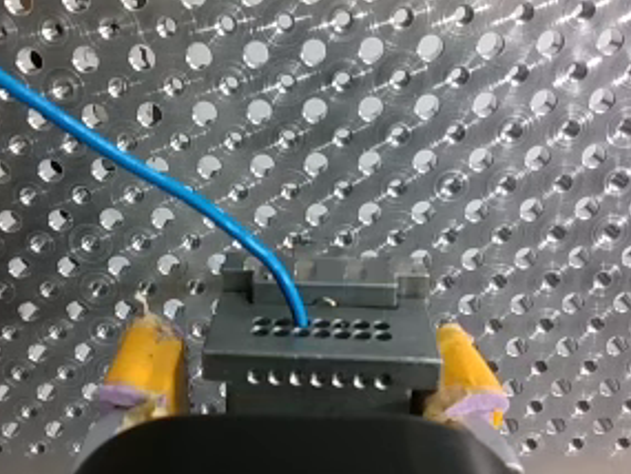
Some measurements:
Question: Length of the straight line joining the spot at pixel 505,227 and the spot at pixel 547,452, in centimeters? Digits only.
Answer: 10.9

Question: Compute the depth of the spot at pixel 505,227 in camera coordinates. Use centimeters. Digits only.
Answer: 25.2

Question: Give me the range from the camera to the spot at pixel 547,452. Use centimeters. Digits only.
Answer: 29.2

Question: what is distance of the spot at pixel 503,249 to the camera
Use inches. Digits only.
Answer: 10.0

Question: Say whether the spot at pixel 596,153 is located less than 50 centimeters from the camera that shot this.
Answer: yes

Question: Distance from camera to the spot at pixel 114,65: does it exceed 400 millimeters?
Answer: no

